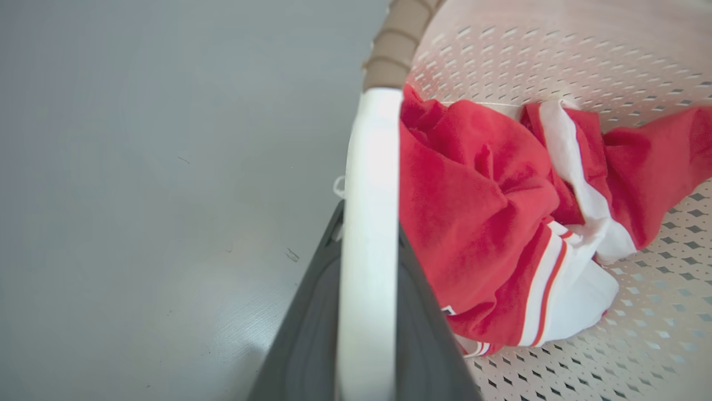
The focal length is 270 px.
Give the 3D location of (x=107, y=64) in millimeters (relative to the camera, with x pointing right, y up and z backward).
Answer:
(-253, 131, -264)

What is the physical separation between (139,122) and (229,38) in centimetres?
12.5

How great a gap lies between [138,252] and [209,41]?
0.226m

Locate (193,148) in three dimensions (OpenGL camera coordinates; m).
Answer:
(-0.162, 0.044, -0.271)

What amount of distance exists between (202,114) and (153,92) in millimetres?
55

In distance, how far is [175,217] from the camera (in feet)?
0.871

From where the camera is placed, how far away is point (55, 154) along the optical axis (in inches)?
9.96

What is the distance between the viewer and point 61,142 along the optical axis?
0.834 feet

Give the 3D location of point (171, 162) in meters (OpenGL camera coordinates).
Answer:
(-0.182, 0.029, -0.267)

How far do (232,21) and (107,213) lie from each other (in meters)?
0.232

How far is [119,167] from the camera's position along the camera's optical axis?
260mm

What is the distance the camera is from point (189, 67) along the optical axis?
0.900 ft

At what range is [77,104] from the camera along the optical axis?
258mm

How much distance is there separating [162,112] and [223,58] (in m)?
0.083

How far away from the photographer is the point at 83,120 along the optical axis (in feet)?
0.847

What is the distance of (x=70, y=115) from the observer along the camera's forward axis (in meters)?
0.256

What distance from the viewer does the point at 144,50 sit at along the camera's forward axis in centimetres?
26.9

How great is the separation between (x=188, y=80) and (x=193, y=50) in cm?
3.3
